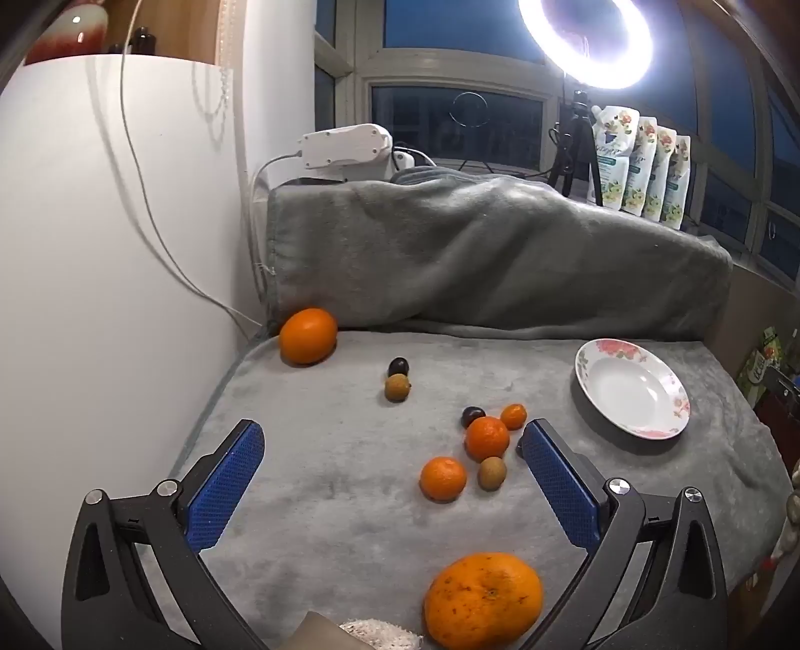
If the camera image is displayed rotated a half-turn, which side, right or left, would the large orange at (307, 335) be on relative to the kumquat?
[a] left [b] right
b
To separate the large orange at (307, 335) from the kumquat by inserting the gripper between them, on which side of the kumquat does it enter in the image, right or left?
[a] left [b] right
a
